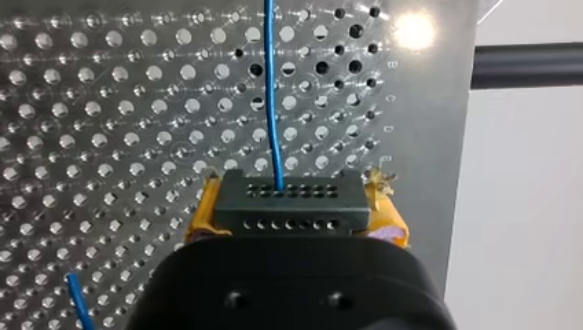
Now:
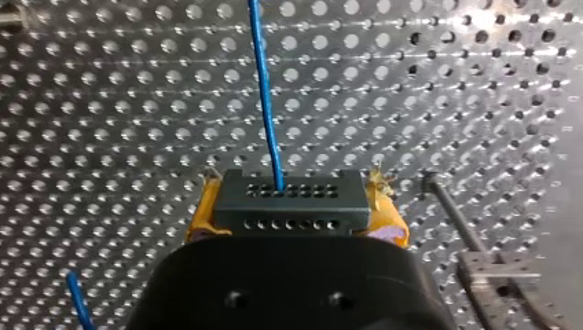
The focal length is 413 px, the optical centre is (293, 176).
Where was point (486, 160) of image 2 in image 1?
hidden
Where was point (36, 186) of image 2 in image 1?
out of view
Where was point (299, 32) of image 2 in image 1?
[92, 63]
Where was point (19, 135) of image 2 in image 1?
out of view
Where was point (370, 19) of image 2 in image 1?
[168, 50]
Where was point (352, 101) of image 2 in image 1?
[164, 134]
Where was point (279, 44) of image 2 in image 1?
[72, 76]
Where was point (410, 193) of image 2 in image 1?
hidden
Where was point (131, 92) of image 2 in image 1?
out of view
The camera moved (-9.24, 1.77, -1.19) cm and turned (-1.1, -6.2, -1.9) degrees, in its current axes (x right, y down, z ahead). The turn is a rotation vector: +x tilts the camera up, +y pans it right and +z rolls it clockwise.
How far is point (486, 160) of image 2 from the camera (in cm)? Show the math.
In image 1: hidden, so can't triangulate
Estimated depth ≈ 31.0 cm
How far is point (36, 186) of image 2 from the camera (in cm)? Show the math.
In image 1: out of view, so can't triangulate
Estimated depth ≈ 32.2 cm
